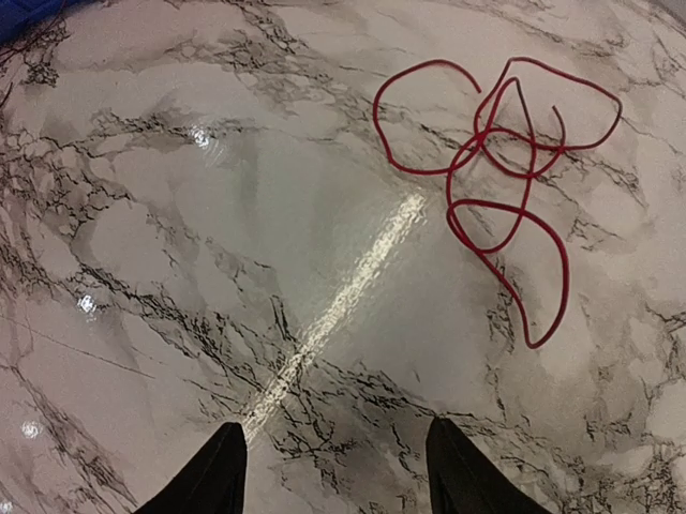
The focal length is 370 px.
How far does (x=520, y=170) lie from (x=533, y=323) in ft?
0.238

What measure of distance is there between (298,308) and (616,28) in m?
0.267

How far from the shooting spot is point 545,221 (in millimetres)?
155

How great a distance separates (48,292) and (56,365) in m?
0.047

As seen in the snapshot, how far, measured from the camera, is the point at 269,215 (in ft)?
0.568

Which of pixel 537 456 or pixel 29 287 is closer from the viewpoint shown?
pixel 537 456

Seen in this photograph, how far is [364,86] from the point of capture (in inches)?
6.94

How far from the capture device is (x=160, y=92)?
0.195 m

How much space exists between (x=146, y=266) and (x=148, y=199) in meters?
0.037

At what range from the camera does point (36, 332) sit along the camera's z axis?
0.186 m

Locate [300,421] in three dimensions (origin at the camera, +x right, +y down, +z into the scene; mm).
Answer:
(-15, 77, 158)

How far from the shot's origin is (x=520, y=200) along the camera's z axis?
0.158m

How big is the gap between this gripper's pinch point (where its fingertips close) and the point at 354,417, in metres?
0.065

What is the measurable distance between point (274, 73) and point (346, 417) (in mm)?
179

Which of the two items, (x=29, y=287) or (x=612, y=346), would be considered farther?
(x=29, y=287)

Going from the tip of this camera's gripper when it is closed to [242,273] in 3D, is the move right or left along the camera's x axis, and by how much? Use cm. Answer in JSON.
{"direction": "left", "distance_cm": 4.4}

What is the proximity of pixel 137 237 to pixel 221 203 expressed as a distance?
53mm

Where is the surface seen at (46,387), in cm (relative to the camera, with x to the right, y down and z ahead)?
(-18.7, 8.6, 18.0)

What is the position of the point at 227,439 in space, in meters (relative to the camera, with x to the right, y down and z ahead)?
(-0.026, 0.046, 0.082)

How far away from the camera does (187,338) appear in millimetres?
170

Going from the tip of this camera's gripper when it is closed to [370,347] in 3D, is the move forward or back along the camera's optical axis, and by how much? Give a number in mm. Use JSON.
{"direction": "forward", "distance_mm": 65}

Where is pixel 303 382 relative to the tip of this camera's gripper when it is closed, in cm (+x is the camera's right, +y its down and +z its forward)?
(-1.5, 0.6, 6.6)

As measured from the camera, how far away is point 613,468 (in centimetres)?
13.1

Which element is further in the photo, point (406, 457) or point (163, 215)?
point (163, 215)

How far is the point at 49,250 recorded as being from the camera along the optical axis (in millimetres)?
192
